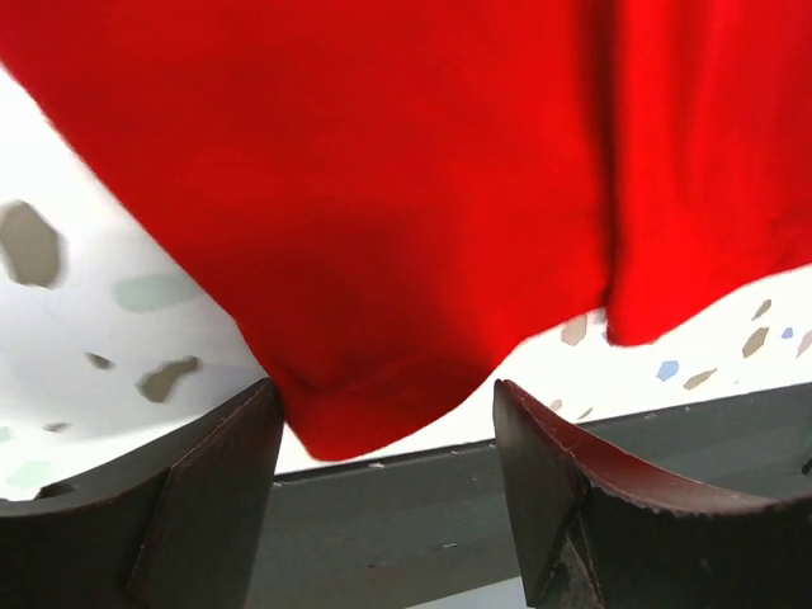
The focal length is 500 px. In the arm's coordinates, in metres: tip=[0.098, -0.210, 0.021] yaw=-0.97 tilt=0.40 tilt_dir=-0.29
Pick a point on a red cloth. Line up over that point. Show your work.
Red cloth: at (401, 187)
Spot straight below the gripper: (384, 385)
Offset right in the image ≈ 0.008 m
Offset up in the image ≈ 0.059 m
Image right, in the arm's axes = (cos(yaw), sin(yaw)) = (cos(-0.97), sin(-0.97)) = (0.565, -0.825)
Image up, in the arm's axes = (-sin(yaw), cos(yaw)) = (0.825, 0.565)
Move = offset right × image right + offset up × image up = 0.008 × (0.565, -0.825) + 0.059 × (0.825, 0.565) = (0.053, 0.027) m
Target = tip + move = (0.098, -0.210) + (0.053, 0.027) = (0.151, -0.183) m
Length of the move = √(0.053² + 0.027²) = 0.059 m
Already lined up (within 0.02 m)? 0.059 ≥ 0.02, so no
